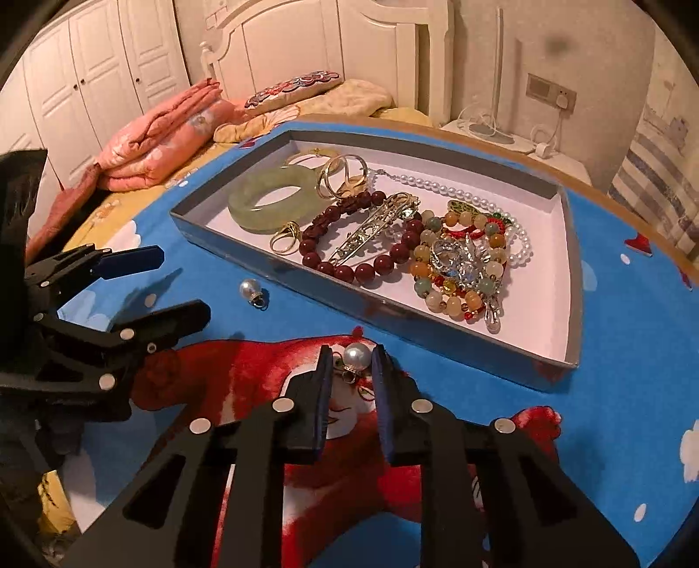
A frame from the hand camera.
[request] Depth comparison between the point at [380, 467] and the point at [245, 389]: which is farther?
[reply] The point at [245, 389]
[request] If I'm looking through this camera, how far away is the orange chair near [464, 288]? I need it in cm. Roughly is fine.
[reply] Not in the image
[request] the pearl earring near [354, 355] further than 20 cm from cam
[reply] No
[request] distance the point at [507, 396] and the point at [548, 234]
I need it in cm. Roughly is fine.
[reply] 14 cm
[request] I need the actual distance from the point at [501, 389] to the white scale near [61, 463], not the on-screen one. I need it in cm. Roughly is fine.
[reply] Not visible
